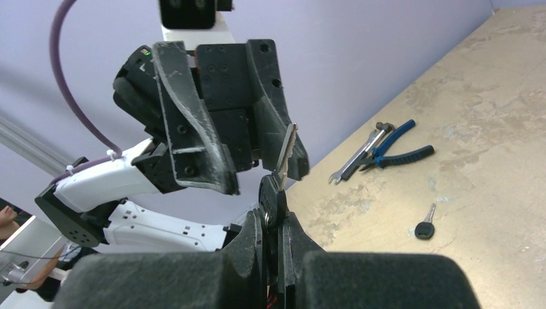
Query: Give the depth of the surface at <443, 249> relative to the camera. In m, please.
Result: 0.385m.
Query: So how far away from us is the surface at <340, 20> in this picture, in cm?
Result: 64.4cm.
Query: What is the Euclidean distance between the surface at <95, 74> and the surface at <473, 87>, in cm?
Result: 78.5cm.
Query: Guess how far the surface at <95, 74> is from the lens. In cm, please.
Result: 59.5cm.
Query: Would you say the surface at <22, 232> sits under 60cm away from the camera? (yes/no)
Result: No.
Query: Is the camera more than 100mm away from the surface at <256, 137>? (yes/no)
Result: Yes.
